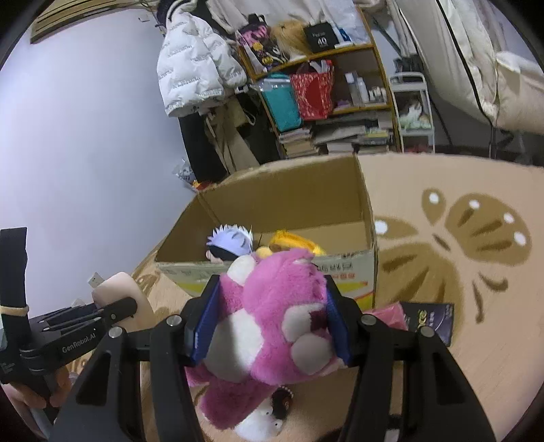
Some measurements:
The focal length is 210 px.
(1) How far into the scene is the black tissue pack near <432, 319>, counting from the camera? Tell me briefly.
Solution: The black tissue pack near <432, 319> sits about 14.0 centimeters away.
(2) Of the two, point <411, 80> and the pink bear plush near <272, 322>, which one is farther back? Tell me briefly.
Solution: Point <411, 80>, it's more distant.
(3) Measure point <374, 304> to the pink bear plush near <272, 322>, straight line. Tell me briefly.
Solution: I'd say 15.5 centimeters.
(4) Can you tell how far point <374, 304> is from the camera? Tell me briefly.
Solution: That's 19.0 centimeters.
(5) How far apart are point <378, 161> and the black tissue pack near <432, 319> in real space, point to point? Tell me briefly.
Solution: Best guess: 38.9 centimeters.
